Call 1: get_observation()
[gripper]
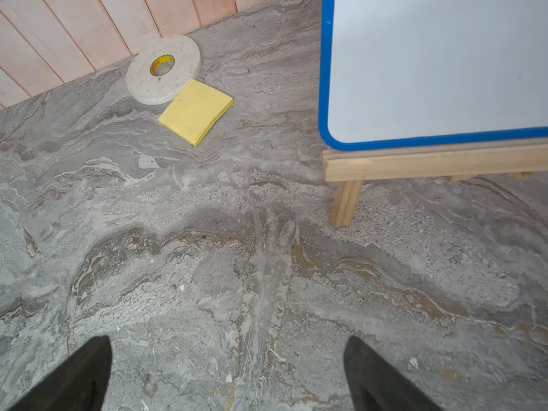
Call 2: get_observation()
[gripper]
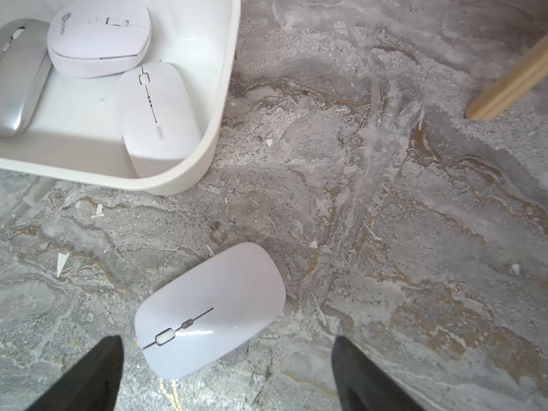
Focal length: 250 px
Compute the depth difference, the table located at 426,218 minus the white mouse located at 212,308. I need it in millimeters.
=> 55
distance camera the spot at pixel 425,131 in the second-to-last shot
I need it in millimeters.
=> 179
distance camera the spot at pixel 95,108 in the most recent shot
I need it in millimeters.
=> 206
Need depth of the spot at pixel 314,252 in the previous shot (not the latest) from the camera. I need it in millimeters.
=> 248
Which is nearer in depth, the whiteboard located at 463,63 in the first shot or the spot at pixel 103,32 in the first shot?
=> whiteboard located at 463,63 in the first shot
